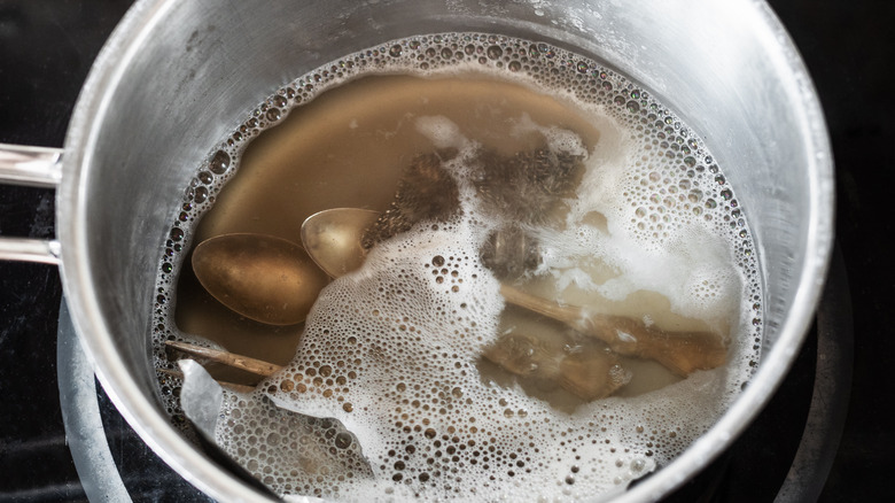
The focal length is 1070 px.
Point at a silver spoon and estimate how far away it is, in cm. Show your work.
Pixel: (577, 318)
Endpoints: (302, 229), (722, 363)
Span in the image = sqrt((722 - 302)^2 + (363 - 229)^2) = 441 px
True span ≈ 14.0 cm
Distance from the camera = focal length * true span / span in the image = 1070 * 14.0 / 441 = 34.0 cm
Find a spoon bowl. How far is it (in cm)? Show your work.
Pixel: (259, 277)
Endpoints: (193, 255), (317, 294)
Span in the image = sqrt((317 - 193)^2 + (294 - 255)^2) = 130 px
True span ≈ 4.2 cm
Distance from the camera = focal length * true span / span in the image = 1070 * 4.2 / 130 = 34.6 cm
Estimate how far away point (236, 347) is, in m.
0.34
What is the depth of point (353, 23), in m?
0.36
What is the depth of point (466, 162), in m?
0.36
